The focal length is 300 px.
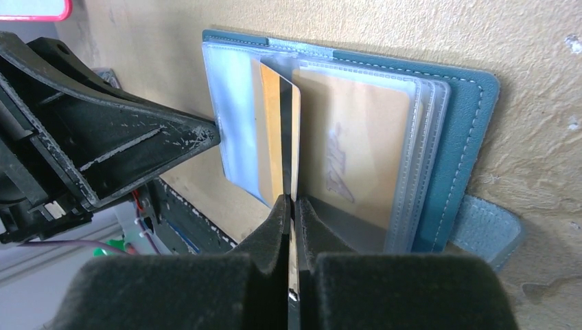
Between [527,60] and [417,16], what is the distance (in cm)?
3.4

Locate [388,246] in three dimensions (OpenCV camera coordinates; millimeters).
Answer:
(40, 33, 129)

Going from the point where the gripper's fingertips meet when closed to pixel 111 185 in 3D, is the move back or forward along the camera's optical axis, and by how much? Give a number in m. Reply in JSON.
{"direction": "forward", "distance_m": 0.029}

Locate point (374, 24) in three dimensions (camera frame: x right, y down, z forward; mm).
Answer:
(28, -52, 105)

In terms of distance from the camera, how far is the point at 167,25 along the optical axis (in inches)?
8.53

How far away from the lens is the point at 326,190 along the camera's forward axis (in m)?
0.147

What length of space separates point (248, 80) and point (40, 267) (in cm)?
81.6

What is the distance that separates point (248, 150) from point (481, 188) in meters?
0.123

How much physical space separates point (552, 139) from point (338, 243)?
6.5cm

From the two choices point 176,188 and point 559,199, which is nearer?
point 559,199

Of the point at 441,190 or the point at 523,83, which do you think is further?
the point at 441,190

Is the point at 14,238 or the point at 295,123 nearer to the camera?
the point at 295,123

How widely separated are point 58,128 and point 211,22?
10.4cm

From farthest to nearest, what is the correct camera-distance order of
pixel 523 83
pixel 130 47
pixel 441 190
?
pixel 130 47, pixel 441 190, pixel 523 83

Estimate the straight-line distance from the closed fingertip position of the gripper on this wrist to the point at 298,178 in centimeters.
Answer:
1.4

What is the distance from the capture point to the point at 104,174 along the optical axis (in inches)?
6.94

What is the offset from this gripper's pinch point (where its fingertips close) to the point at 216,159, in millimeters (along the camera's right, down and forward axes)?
(-62, -23, 87)

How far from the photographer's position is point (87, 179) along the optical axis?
16.7 centimetres

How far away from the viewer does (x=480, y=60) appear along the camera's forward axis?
86mm

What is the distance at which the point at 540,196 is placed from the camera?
0.087 meters

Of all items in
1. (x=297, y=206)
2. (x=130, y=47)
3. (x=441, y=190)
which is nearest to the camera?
(x=441, y=190)

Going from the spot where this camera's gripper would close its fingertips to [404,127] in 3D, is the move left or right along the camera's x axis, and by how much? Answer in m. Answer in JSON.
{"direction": "right", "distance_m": 0.039}

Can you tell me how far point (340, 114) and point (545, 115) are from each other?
66mm

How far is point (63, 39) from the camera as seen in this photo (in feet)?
1.641

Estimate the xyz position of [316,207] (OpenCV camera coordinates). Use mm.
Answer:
(10, 19, 157)

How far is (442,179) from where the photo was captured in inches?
4.01

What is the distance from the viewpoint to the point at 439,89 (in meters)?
0.091
